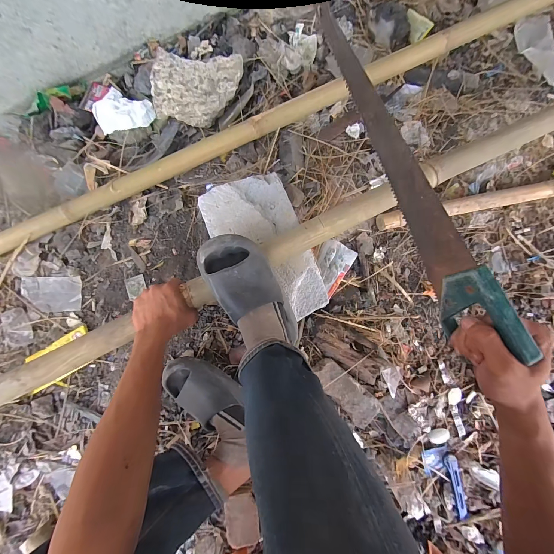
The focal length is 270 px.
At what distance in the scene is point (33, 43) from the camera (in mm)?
612

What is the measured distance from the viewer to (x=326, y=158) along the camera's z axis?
0.736 metres

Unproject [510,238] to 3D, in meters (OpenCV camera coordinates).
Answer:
(0.599, -0.100, 0.692)

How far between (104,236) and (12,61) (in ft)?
1.418

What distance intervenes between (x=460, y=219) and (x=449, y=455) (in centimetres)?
56.9

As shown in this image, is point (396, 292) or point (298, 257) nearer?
point (298, 257)

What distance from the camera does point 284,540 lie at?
0.541 ft

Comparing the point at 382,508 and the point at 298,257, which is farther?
the point at 298,257

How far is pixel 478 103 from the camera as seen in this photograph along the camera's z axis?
2.429 ft

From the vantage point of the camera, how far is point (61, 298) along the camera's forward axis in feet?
2.185

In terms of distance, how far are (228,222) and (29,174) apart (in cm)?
59.2

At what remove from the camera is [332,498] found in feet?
0.604

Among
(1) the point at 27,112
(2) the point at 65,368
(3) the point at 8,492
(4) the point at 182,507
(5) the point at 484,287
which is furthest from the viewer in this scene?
(1) the point at 27,112

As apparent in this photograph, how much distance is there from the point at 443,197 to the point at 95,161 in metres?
0.910

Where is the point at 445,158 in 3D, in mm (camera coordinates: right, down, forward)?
(361, -254, 579)

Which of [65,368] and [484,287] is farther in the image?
[65,368]

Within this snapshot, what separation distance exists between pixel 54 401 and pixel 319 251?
709 mm

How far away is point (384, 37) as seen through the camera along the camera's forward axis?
769 millimetres

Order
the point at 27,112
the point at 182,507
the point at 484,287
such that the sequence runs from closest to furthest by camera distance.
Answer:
the point at 484,287 → the point at 182,507 → the point at 27,112

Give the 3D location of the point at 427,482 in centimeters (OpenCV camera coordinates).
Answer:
(33.8, 46.1, 60.4)

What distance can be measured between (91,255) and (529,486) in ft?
2.903

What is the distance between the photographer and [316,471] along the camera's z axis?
0.203m

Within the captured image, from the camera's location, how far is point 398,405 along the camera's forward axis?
623 millimetres
